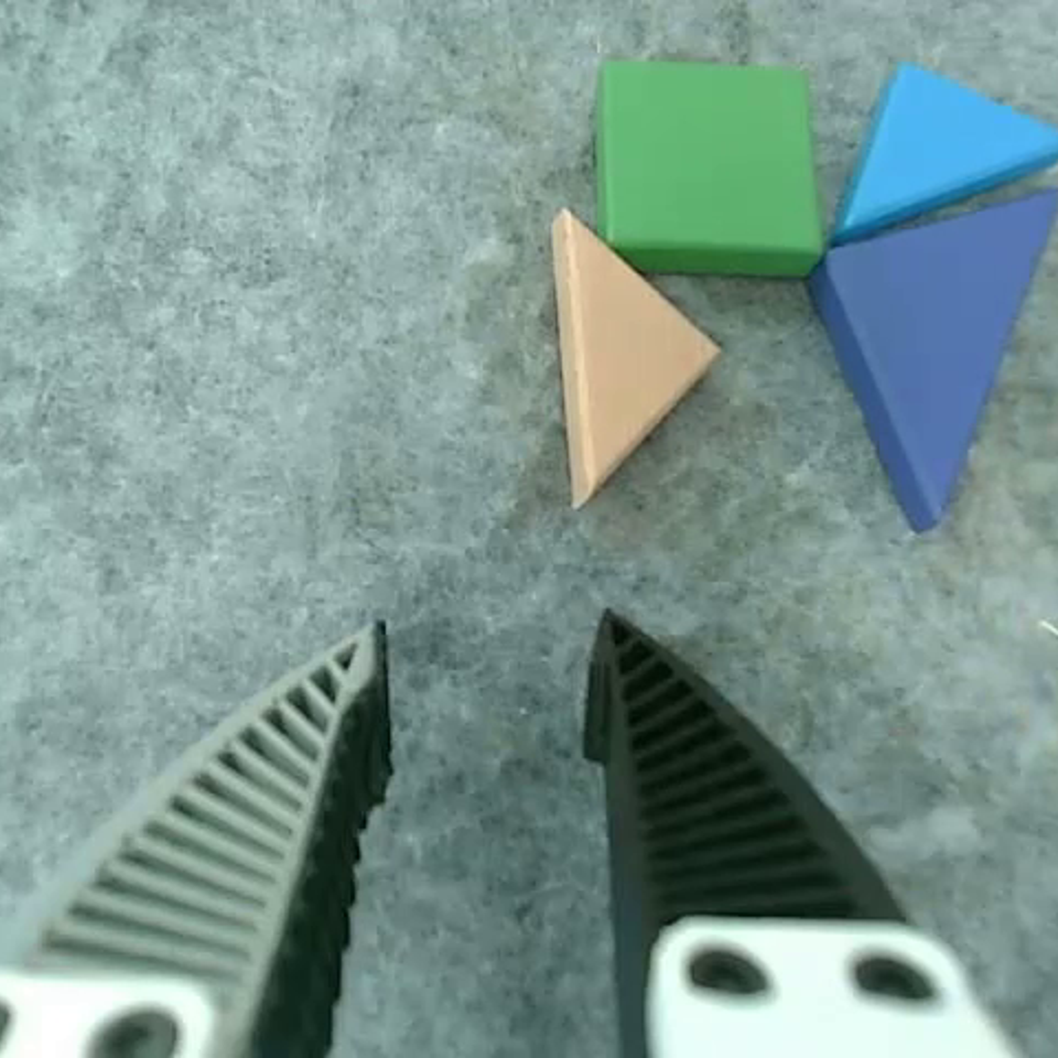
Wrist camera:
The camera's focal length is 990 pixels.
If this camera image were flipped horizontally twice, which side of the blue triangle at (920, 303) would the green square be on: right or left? left
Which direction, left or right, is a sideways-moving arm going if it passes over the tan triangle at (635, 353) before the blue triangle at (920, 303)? right
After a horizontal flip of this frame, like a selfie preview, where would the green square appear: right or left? left
